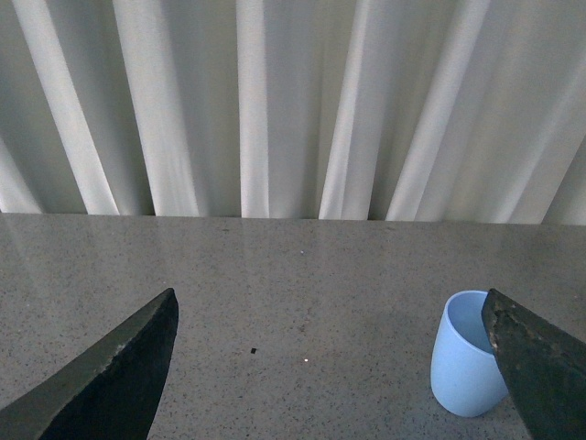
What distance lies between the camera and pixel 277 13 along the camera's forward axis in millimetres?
454

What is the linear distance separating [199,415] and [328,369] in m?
0.135

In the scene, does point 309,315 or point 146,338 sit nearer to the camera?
point 146,338

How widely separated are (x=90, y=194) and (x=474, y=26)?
618 mm

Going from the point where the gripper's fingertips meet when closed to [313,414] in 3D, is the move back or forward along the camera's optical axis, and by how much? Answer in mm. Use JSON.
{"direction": "forward", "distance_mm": 239}

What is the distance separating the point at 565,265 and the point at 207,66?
2.000 feet

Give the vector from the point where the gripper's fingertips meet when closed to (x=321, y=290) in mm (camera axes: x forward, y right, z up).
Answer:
(385, 30, -64)

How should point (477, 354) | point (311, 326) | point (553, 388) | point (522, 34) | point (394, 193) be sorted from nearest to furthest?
1. point (553, 388)
2. point (477, 354)
3. point (311, 326)
4. point (522, 34)
5. point (394, 193)

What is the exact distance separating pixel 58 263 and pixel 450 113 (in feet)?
1.974

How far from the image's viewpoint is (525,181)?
23.53 inches

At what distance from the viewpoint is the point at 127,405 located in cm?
7.5

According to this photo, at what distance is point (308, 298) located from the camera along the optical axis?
1.549 ft

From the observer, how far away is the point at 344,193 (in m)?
0.606

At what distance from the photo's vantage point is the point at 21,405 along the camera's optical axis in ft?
0.198

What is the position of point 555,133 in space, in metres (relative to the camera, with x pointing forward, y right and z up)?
(0.548, 0.398, 0.140)

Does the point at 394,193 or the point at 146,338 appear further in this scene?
the point at 394,193

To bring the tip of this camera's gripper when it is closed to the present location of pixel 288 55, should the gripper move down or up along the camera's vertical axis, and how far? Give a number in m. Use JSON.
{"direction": "up", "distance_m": 0.251}

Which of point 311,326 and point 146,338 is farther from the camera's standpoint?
point 311,326

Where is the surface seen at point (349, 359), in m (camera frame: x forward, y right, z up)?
(0.395, 0.061, -0.145)

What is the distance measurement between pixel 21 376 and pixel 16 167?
36.9 centimetres

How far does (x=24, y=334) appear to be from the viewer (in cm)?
40.8

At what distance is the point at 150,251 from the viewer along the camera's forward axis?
0.546 m

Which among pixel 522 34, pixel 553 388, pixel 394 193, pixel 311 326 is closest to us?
pixel 553 388

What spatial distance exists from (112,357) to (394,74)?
0.531 meters

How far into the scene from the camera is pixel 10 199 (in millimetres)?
611

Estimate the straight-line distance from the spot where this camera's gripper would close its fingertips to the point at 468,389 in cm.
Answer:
27.9

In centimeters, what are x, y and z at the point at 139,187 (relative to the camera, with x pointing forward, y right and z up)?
(63.3, -26.7, 6.7)
